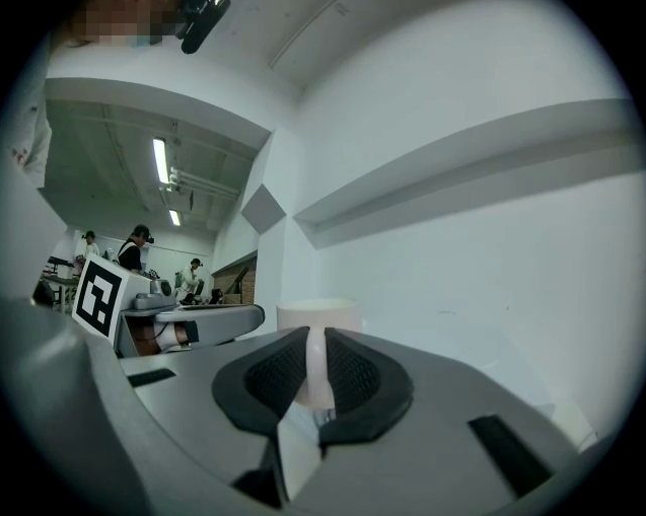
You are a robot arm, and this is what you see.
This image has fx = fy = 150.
Which is farther from the spot the photo was taken from, pixel column 225, row 276 or pixel column 392, row 320? Tell me briefly.
Pixel column 225, row 276 sits farther back.

Where along the depth axis is pixel column 238, row 223, counting from the camera? Tell me briefly.
83.1 in.

Does pixel column 406, row 222 or pixel column 311, row 251 sit farther from the camera? Tell me briefly.
My answer is pixel column 311, row 251.

How far is pixel column 392, row 320 to pixel column 406, row 222? Tell me briefly.
Looks like 13.9 in.

For the log: distance between pixel column 359, row 181 and pixel column 311, row 251? Tell me briefly.
17.8 in or so.

Tell me the distance between pixel column 238, row 223 and pixel column 410, row 206. Tell me briefly.
roughly 90.4 in

distance camera pixel column 410, row 206
Tell me briefly.
19.6 in or so.

depth from camera for pixel column 359, row 181
Tell me briefly.
Maybe 19.7 in.

